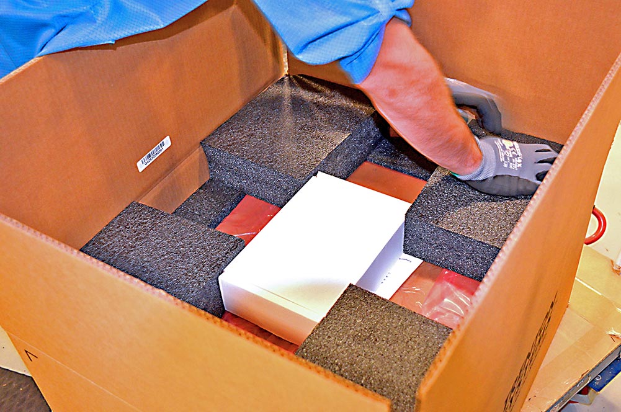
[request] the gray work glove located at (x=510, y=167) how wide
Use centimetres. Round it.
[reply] Maybe 9 centimetres.
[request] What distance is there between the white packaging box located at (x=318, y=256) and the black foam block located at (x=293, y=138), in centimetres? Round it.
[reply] Looks like 31 centimetres.
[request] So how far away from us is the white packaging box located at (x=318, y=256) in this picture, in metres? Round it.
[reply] I'd estimate 1.44 metres.
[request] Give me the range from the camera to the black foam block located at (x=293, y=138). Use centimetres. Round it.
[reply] I'd say 166 centimetres.
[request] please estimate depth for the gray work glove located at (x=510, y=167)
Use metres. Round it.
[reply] 1.50 metres or so.
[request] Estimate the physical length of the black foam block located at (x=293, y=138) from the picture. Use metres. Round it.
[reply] Approximately 0.33 metres.
